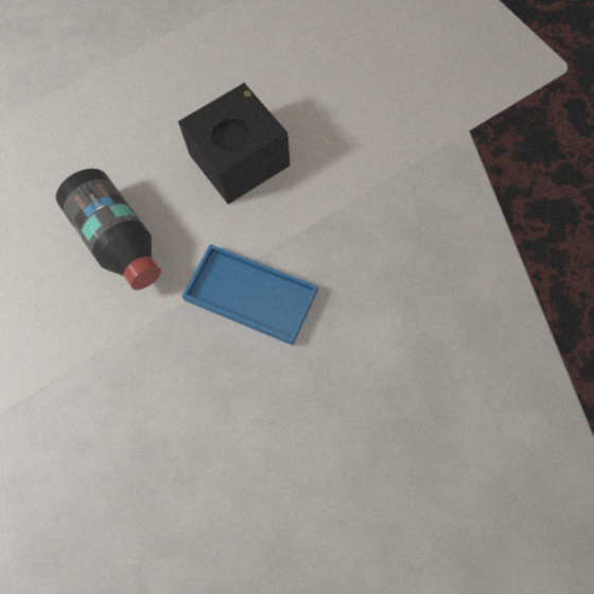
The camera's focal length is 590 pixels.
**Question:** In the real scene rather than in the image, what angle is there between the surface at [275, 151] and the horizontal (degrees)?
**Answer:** 90

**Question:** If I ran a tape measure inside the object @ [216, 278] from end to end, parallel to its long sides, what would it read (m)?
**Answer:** 0.104

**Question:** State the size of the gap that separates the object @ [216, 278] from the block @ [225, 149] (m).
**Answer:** 0.050

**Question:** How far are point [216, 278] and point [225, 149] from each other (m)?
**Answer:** 0.121

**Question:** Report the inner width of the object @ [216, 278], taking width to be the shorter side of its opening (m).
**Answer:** 0.051

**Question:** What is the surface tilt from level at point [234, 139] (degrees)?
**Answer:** 0

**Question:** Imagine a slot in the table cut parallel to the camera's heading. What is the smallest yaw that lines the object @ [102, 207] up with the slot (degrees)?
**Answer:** 32

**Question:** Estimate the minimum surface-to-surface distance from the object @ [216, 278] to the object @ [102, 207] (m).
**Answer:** 0.026

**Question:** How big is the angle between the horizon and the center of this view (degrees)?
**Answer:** 69

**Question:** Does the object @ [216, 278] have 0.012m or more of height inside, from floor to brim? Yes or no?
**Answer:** no

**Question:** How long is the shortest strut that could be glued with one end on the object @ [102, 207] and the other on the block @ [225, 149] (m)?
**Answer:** 0.080

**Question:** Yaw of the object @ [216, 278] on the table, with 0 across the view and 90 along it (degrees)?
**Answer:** 24

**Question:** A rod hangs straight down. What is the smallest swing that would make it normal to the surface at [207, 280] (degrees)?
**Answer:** 0

